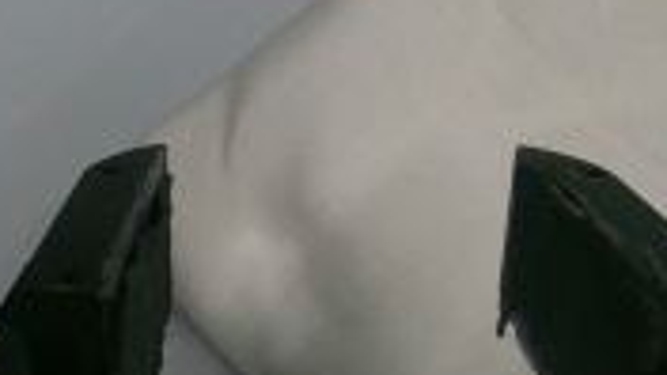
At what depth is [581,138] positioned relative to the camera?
0.166 meters

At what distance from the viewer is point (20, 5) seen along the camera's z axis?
0.191 metres

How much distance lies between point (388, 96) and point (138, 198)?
77 millimetres

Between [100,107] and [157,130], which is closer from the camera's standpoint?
[157,130]

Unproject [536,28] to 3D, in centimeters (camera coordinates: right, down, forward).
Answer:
(4.1, -3.3, 17.2)

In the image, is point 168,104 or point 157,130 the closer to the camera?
point 157,130

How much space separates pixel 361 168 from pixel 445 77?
2.8 cm

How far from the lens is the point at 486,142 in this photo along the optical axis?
160mm

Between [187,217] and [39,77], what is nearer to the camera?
[187,217]

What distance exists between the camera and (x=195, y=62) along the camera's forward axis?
191 millimetres

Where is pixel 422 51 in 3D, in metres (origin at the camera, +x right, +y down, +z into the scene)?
(0.017, -0.027, 0.162)

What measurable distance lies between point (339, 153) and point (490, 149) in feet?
0.102

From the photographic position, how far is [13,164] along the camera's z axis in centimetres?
16.8

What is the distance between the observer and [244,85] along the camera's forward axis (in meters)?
0.151

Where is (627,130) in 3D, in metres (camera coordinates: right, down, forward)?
(0.058, -0.012, 0.168)

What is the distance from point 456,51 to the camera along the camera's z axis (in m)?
0.165

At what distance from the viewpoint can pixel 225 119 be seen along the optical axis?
14.8 cm

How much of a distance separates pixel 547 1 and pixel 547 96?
21 millimetres

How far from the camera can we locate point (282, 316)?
140 mm

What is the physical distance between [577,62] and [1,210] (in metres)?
0.121

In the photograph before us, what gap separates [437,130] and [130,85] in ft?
0.236
